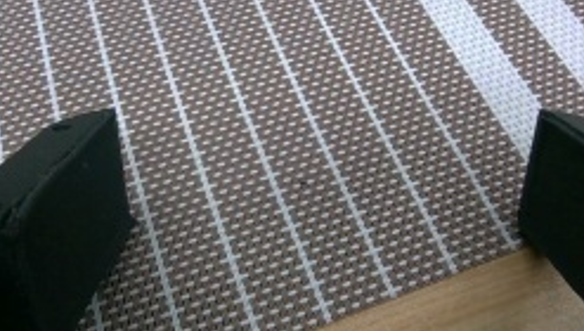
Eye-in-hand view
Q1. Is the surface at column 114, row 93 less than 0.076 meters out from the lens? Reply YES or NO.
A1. NO

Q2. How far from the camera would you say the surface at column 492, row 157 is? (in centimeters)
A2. ~10.7 centimeters

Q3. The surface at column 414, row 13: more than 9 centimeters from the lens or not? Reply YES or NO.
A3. YES

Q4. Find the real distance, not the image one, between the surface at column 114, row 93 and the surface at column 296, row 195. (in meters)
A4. ~0.047 meters

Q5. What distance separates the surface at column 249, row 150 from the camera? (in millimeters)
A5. ~108 millimeters

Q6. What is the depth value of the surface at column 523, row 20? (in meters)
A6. ~0.124 meters

